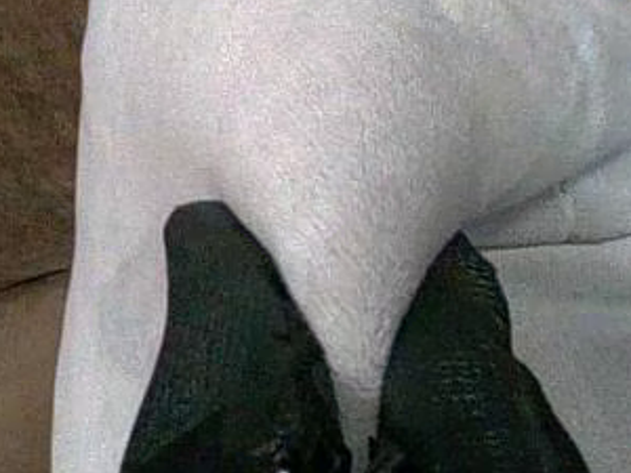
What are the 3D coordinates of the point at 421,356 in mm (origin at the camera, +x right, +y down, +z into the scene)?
(8, 9, 67)

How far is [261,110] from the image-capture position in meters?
0.079

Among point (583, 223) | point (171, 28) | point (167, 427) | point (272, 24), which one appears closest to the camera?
point (167, 427)

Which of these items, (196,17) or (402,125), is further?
(196,17)

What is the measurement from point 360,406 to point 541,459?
0.013 meters

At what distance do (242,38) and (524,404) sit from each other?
4.7cm

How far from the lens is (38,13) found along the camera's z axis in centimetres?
35.6

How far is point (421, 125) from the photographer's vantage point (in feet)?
0.247

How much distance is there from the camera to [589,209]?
0.469ft

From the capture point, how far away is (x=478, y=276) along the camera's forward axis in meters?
0.071

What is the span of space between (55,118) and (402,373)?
0.364 meters

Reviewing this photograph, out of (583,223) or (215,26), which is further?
(583,223)

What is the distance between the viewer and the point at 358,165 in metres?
0.071

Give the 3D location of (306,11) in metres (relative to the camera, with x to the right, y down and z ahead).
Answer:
(-0.001, -0.023, 0.086)

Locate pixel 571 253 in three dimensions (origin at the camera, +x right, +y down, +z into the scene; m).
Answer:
(0.042, 0.003, 0.145)

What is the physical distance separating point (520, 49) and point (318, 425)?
0.190 ft

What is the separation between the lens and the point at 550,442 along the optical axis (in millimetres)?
65

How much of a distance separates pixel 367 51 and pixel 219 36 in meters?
0.024

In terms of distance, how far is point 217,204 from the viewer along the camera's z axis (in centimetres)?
8.0

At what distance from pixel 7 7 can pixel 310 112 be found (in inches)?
12.74

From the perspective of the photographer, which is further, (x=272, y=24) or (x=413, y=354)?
(x=272, y=24)

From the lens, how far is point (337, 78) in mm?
76

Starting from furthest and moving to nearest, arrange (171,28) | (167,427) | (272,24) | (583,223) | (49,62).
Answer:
1. (49,62)
2. (583,223)
3. (171,28)
4. (272,24)
5. (167,427)
